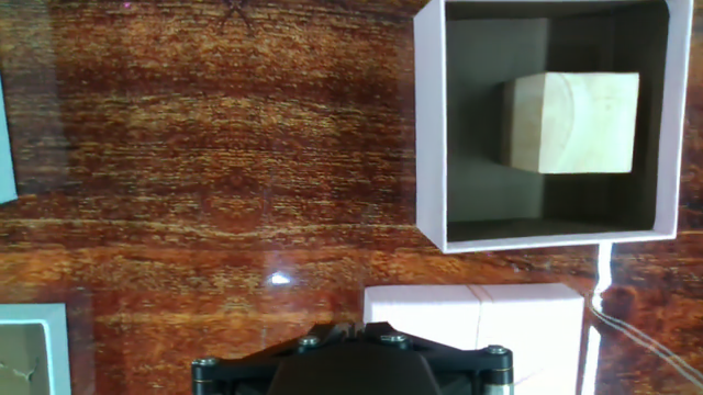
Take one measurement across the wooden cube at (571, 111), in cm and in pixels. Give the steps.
Physical size ≈ 5.8 cm
Edge pixels: (571, 74), (571, 172)
Apparent size = 172 - 74 = 98 px
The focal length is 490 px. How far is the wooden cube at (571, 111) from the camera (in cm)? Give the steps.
Depth = focal length × physical size / apparent size = 490 × 5.8 / 98 = 29.0 cm
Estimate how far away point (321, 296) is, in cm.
36.3
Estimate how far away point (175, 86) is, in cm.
32.8
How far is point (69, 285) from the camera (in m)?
0.34
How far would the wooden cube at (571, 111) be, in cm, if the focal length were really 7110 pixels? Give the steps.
Depth = focal length × physical size / apparent size = 7110 × 5.8 / 98 = 420.8 cm
